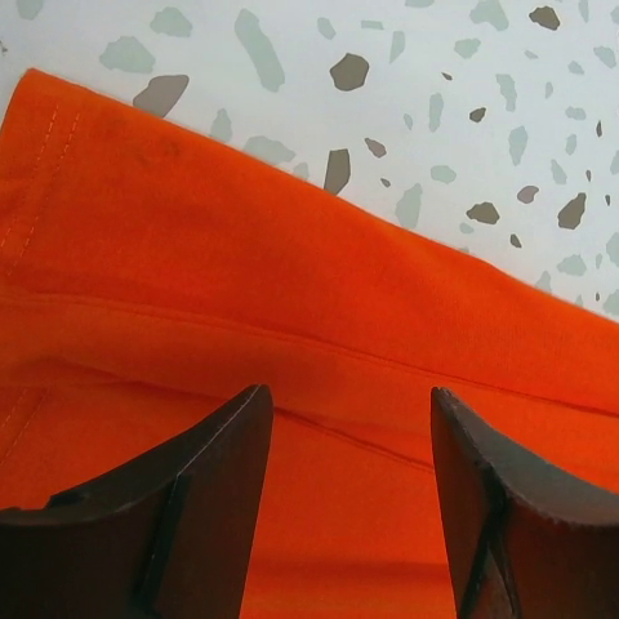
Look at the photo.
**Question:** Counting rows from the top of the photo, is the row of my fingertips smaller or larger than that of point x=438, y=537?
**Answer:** Smaller.

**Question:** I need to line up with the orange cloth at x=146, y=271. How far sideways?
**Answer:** 3.0 inches to the left.

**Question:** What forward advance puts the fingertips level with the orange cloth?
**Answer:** About 2.1 inches.

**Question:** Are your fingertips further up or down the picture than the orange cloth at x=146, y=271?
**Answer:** Down.

